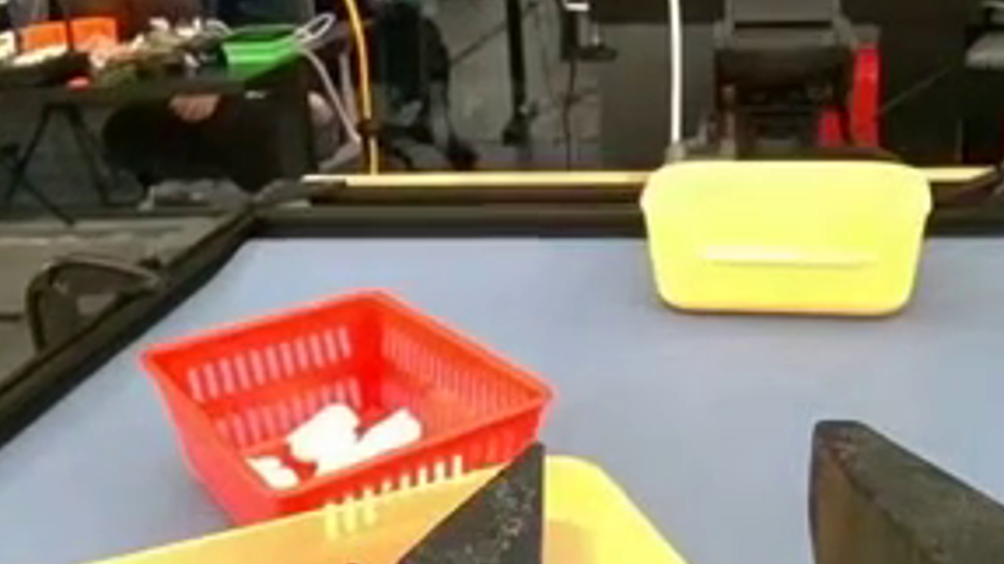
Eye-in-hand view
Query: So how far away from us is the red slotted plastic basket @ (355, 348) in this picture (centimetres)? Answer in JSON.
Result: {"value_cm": 52.6}
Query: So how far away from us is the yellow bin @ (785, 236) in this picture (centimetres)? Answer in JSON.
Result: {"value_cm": 63.6}
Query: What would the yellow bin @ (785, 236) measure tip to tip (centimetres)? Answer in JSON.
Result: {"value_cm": 14.3}
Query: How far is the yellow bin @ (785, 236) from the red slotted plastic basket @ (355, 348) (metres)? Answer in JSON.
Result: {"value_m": 0.255}
